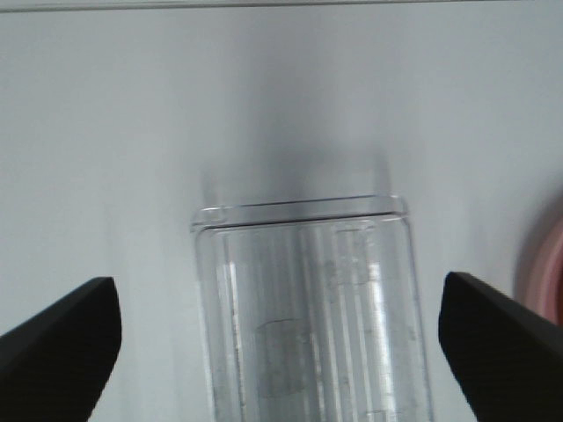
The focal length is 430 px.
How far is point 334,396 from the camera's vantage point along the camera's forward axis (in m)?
0.306

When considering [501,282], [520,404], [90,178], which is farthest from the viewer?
[501,282]

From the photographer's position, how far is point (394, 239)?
30.9cm

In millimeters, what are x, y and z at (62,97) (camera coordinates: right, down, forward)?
(-146, -64, 295)

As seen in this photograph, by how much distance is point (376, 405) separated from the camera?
308 millimetres

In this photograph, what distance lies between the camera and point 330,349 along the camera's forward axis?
306mm

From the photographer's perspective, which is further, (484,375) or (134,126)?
(134,126)

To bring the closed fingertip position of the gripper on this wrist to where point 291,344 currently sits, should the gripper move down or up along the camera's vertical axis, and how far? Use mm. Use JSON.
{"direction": "down", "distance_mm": 75}

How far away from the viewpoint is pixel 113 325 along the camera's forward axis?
115mm

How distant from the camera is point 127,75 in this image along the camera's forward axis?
299 mm

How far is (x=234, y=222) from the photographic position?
0.303 metres

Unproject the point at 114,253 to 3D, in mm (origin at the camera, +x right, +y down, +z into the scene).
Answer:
(-112, 42, 295)

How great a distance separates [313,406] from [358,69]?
0.239 metres

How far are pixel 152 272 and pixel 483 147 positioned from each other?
0.823 feet

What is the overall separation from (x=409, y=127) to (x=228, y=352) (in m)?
0.203

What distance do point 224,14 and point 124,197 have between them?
0.145 meters

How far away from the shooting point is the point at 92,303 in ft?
0.339

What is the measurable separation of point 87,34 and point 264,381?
0.875 feet

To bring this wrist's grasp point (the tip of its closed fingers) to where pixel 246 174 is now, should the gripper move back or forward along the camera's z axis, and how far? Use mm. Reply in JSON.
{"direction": "forward", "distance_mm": 183}

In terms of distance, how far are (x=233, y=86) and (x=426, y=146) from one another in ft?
0.473

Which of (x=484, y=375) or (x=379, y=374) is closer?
(x=484, y=375)

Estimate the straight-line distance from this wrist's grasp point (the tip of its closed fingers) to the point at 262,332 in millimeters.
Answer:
194

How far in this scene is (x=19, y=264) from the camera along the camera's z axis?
11.42 inches

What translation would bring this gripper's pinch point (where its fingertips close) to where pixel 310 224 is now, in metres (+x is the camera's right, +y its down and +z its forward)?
(0.022, -0.008, 0.186)

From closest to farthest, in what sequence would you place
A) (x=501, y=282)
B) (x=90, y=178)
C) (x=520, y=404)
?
1. (x=520, y=404)
2. (x=90, y=178)
3. (x=501, y=282)

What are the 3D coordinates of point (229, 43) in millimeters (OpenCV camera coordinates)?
(-35, -104, 305)
